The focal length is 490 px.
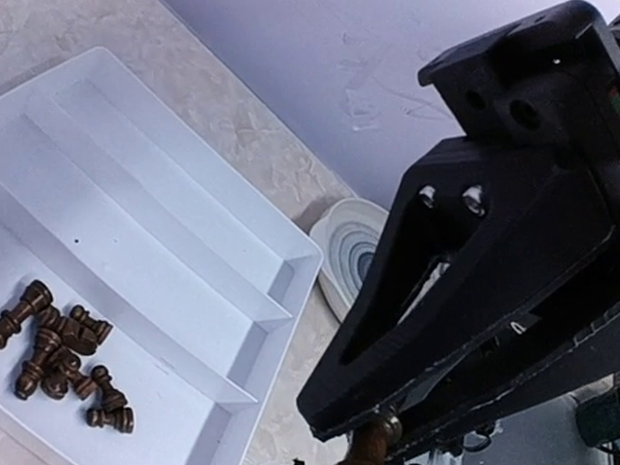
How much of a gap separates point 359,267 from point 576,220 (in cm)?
41.2

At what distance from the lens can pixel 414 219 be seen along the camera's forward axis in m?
0.127

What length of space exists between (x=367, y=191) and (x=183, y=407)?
17.72 inches

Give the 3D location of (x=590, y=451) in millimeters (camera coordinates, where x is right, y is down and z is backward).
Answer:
(480, 380, -689)

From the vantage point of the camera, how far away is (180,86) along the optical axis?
0.470m

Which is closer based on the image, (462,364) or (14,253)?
(462,364)

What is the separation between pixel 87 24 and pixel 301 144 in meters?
0.274

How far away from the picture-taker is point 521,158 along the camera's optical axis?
0.322ft

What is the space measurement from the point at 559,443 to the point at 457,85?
2.307 ft

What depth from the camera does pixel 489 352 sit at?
0.106m

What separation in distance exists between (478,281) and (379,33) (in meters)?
0.528

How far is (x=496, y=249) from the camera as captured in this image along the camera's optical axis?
90 mm

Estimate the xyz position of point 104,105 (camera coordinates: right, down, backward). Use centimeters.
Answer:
(-17.4, -10.7, -38.1)

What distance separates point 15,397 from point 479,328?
248 millimetres

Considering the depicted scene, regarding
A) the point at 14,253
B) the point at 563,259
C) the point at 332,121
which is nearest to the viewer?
the point at 563,259

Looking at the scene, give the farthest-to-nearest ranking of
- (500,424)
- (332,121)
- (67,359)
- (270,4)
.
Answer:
(332,121) → (270,4) → (500,424) → (67,359)

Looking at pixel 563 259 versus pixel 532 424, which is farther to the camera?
pixel 532 424

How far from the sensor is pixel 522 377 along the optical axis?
3.80 inches

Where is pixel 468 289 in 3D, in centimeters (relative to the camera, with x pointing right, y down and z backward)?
(3.1, 1.1, -9.2)

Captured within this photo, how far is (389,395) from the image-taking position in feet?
0.316

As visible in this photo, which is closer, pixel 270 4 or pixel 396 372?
pixel 396 372

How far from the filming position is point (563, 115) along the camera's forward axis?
0.086m

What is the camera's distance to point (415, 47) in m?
0.551
